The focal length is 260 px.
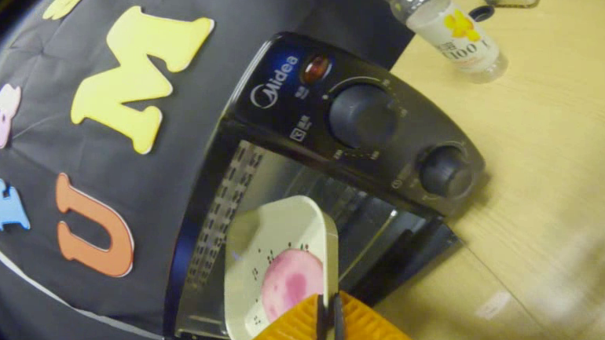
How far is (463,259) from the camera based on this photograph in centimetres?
16.6

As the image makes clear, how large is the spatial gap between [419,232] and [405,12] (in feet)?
0.761

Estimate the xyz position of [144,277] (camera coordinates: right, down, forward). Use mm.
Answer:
(-471, 331, 560)

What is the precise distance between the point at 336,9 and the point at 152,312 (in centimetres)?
108.4

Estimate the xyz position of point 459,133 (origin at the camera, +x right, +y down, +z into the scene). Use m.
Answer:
(0.102, -0.031, 0.142)

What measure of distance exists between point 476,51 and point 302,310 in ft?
0.944

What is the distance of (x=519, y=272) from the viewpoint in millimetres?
115

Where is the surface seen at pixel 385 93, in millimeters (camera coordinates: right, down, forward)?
(41, -45, 118)

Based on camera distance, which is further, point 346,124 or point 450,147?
point 450,147

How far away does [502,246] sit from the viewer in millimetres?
140

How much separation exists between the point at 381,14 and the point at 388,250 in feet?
1.840

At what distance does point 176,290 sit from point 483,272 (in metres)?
0.250

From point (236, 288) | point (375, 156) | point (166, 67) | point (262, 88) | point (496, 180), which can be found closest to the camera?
point (262, 88)

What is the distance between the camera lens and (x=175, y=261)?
0.153m

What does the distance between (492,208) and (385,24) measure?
516mm

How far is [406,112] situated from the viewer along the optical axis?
0.129 metres

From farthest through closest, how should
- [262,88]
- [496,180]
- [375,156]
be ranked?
1. [496,180]
2. [375,156]
3. [262,88]

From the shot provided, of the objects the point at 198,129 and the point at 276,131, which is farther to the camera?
the point at 198,129

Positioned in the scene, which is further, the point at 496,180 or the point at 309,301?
the point at 496,180

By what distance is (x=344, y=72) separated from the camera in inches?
4.54

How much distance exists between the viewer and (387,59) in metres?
0.501

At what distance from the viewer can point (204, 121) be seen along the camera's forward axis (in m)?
0.511

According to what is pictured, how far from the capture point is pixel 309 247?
0.541ft
